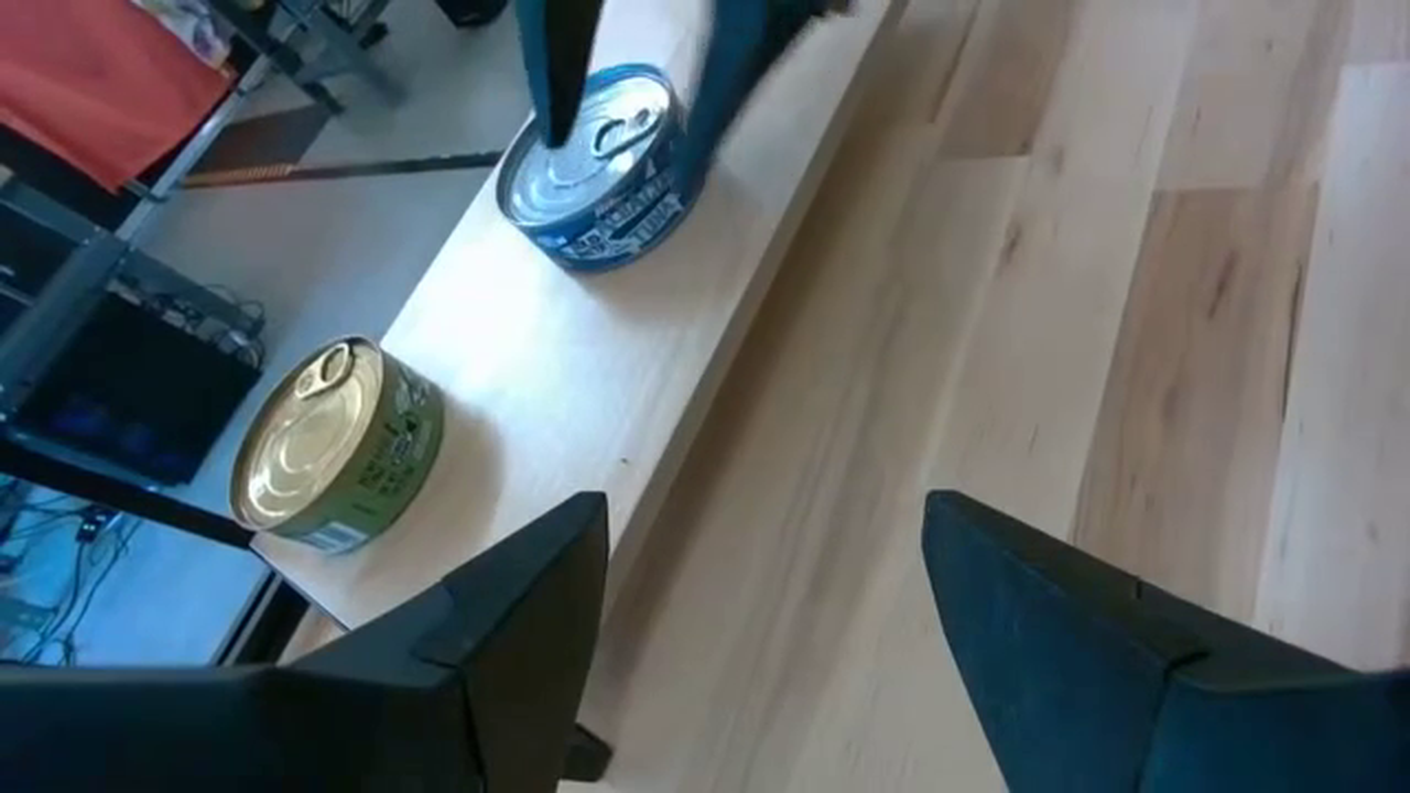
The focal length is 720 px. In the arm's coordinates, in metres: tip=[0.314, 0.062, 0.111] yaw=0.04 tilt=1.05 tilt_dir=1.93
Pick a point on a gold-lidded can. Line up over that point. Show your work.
Gold-lidded can: at (340, 448)
Spot straight below the gripper: (960, 695)
Gap right in the picture ≈ -0.192 m
Gap up in the picture ≈ 0.094 m
Picture right, in the arm's axes = (cos(yaw), sin(yaw)) = (cos(0.04), sin(0.04)) = (0.999, 0.040)
Picture up, in the arm's axes = (-sin(yaw), cos(yaw)) = (-0.040, 0.999)
Move = gap right × picture right + gap up × picture up = -0.192 × (0.999, 0.040) + 0.094 × (-0.040, 0.999) = (-0.196, 0.086) m
Target = tip + move = (0.314, 0.062) + (-0.196, 0.086) = (0.118, 0.148) m
Distance to move = √((-0.196)² + 0.086²) = 0.214 m
Lined up before the move (within 0.02 m)? 0.214 ≥ 0.02, so no
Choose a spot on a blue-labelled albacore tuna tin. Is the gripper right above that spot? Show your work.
Blue-labelled albacore tuna tin: at (589, 197)
Spot straight below the gripper: (960, 695)
Gap right in the picture ≈ -0.083 m
Gap up in the picture ≈ 0.171 m
Picture right, in the arm's axes = (cos(yaw), sin(yaw)) = (cos(0.04), sin(0.04)) = (0.999, 0.040)
Picture up, in the arm's axes = (-sin(yaw), cos(yaw)) = (-0.040, 0.999)
Move = gap right × picture right + gap up × picture up = -0.083 × (0.999, 0.040) + 0.171 × (-0.040, 0.999) = (-0.090, 0.168) m
Target = tip + move = (0.314, 0.062) + (-0.090, 0.168) = (0.224, 0.230) m
Distance to move = √((-0.090)² + 0.168²) = 0.191 m
Lined up (within 0.02 m)? 0.191 ≥ 0.02, so no
